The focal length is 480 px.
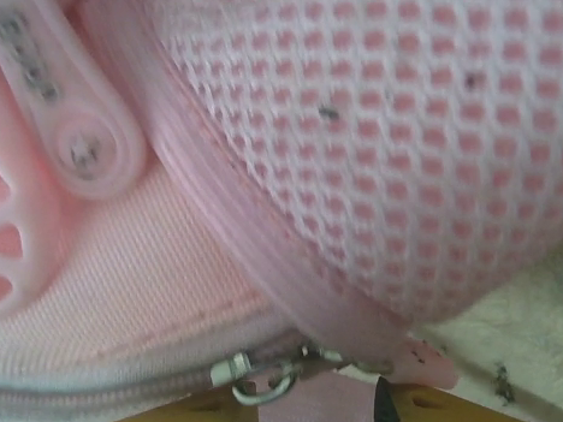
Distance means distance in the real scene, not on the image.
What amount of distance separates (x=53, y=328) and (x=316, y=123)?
56 mm

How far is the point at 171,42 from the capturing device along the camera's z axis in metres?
0.074

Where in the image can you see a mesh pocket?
(439, 101)

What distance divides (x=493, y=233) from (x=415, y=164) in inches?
0.65

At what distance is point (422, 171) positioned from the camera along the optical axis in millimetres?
66

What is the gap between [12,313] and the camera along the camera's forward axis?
82mm

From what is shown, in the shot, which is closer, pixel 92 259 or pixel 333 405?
pixel 92 259

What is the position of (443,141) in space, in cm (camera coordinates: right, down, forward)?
(2.2, -1.0, 6.4)

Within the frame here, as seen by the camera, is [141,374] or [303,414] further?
[303,414]

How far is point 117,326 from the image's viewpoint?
0.080 m

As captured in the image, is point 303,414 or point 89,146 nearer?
point 89,146

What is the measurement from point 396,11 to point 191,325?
0.057m

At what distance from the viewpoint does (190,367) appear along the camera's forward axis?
0.083 meters

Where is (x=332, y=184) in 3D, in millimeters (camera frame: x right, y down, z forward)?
(8, -4, 69)

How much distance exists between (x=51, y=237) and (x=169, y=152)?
2.5 cm

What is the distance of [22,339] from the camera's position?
83 millimetres

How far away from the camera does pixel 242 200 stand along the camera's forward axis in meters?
0.073

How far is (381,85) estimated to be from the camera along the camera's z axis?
2.56 inches
